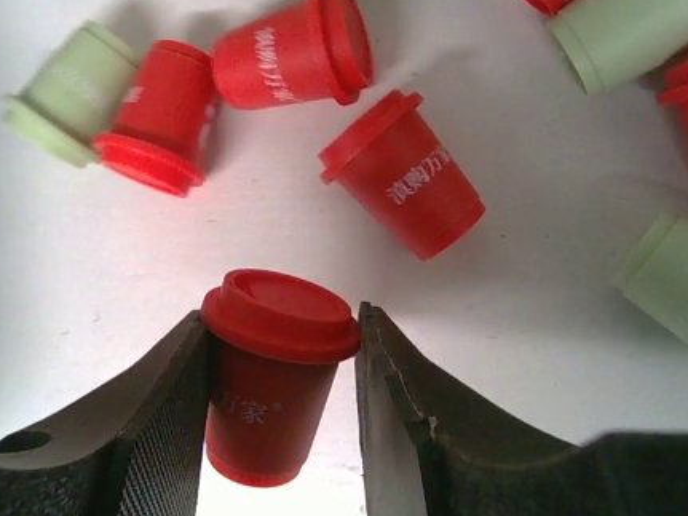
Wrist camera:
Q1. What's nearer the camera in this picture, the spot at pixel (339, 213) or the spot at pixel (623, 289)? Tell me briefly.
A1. Going with the spot at pixel (623, 289).

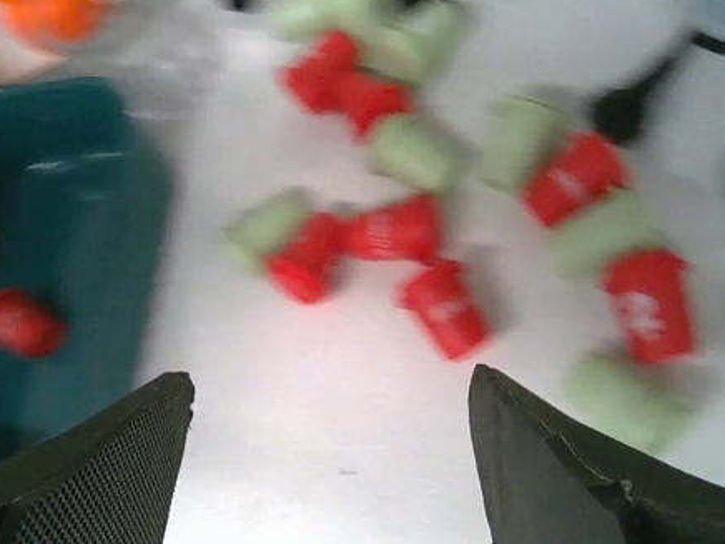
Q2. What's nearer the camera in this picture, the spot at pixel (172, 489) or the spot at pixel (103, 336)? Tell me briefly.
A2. Going with the spot at pixel (172, 489).

